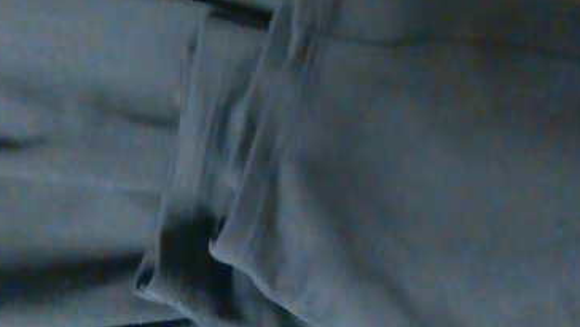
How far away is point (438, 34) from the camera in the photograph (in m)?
0.180

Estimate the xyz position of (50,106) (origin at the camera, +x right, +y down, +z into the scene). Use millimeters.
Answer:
(-87, -21, 191)

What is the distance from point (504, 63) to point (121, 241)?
156 millimetres

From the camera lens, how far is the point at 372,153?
18.0 centimetres

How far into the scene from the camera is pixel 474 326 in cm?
17.7

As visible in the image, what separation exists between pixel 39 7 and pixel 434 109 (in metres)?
0.139

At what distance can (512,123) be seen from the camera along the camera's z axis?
0.580 ft

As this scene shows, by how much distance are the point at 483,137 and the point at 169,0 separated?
0.118m

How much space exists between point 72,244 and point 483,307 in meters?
0.156

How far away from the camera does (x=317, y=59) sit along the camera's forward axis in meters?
0.181

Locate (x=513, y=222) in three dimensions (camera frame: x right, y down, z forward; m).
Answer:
(0.078, 0.021, 0.177)

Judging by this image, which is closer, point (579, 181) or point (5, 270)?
point (579, 181)

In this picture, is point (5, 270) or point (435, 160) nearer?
point (435, 160)

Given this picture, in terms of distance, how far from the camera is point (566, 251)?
177mm

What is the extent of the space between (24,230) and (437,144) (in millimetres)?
159

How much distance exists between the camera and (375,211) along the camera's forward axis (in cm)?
17.8

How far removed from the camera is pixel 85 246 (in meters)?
0.202

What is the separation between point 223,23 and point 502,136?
10.3 cm

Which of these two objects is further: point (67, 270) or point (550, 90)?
point (67, 270)

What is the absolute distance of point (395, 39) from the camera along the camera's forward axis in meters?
0.181

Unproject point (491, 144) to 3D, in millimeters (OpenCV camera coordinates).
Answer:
(69, -6, 176)
